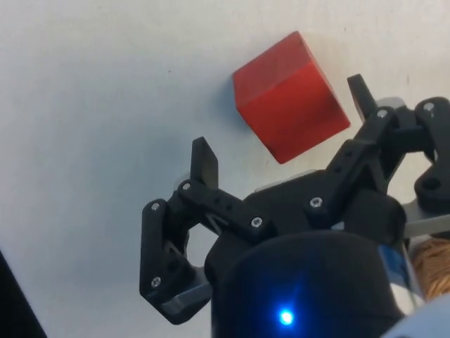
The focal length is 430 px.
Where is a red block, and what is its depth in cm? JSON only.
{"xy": [286, 101], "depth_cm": 23.4}
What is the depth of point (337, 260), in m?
0.111
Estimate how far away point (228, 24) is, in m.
0.261
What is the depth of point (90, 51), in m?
0.270
